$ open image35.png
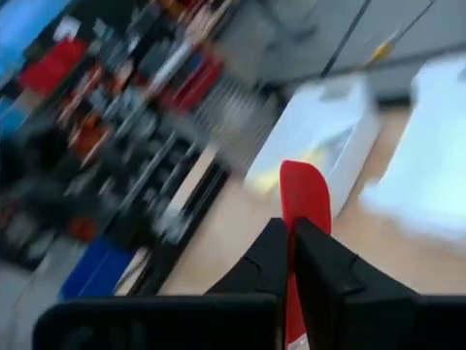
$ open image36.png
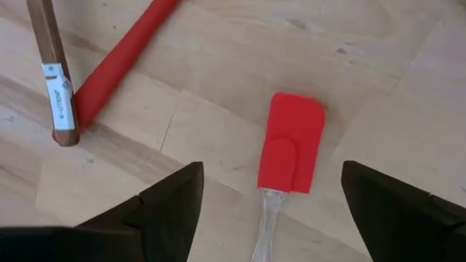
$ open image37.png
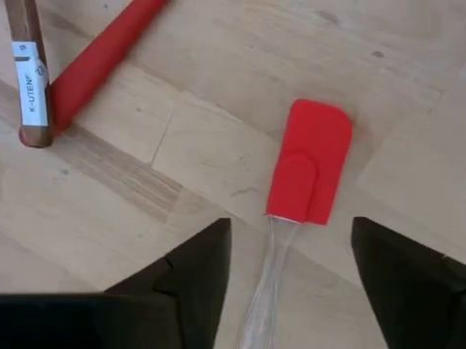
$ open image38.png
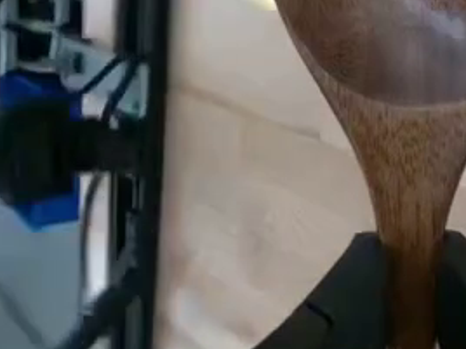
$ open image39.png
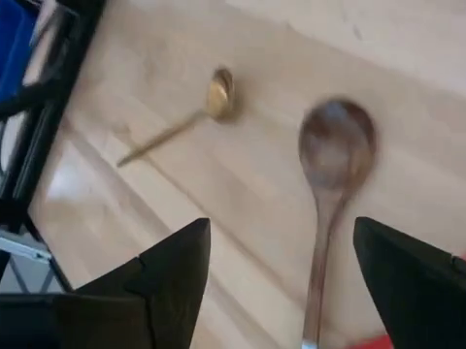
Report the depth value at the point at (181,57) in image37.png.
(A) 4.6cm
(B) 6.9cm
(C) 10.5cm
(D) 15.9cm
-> (D) 15.9cm
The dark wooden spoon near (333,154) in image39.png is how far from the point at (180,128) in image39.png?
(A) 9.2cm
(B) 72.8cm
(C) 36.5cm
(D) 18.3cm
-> (D) 18.3cm
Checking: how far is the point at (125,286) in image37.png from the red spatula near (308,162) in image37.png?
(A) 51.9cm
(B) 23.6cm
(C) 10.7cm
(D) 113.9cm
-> (C) 10.7cm
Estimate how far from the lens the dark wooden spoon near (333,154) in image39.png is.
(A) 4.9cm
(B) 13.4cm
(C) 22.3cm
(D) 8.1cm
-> (C) 22.3cm
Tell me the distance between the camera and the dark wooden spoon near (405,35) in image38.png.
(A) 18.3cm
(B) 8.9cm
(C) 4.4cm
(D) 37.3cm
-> (B) 8.9cm
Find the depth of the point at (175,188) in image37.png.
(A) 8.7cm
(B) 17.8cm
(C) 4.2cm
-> (B) 17.8cm
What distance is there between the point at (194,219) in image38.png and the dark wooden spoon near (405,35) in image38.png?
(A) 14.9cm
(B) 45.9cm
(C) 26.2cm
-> (B) 45.9cm
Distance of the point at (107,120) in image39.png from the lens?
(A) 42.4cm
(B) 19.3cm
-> (A) 42.4cm
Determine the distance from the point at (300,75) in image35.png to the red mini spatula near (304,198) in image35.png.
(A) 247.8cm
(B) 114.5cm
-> (A) 247.8cm
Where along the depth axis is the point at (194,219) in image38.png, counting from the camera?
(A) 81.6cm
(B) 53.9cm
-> (B) 53.9cm
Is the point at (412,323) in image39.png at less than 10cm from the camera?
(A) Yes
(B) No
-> (A) Yes
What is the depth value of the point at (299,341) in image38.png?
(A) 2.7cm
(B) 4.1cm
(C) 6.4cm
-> (C) 6.4cm
